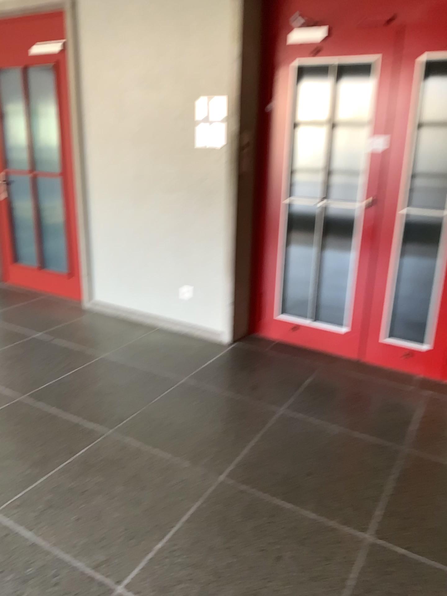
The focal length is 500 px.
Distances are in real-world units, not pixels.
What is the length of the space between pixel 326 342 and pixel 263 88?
5.94ft

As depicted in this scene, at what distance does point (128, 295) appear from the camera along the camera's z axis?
4.18 m

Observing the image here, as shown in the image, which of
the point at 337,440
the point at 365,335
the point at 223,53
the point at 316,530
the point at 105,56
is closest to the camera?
the point at 316,530

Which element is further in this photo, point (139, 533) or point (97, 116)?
point (97, 116)

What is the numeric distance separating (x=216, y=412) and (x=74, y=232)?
236cm

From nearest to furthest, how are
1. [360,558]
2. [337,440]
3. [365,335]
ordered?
[360,558], [337,440], [365,335]

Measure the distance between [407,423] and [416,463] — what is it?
36 centimetres

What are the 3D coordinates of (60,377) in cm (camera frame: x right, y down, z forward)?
(-102, 51, 310)

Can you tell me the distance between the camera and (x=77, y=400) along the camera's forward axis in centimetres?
284

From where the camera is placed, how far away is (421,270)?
3.14m

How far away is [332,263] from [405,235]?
51cm

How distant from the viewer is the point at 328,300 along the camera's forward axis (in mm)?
3523

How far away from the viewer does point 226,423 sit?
2666mm

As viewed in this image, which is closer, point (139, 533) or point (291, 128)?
point (139, 533)

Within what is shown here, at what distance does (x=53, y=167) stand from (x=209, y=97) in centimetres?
174

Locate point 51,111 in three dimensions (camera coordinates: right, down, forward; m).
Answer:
(-1.46, -1.56, 4.20)

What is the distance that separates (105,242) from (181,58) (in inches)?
62.1

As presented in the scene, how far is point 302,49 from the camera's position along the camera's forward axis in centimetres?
317

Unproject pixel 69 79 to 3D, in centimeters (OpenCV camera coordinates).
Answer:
(-123, -173, 395)

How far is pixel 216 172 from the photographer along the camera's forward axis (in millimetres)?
3451

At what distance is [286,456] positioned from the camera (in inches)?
95.0

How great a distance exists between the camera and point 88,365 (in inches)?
129

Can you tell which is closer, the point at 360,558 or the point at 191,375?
the point at 360,558
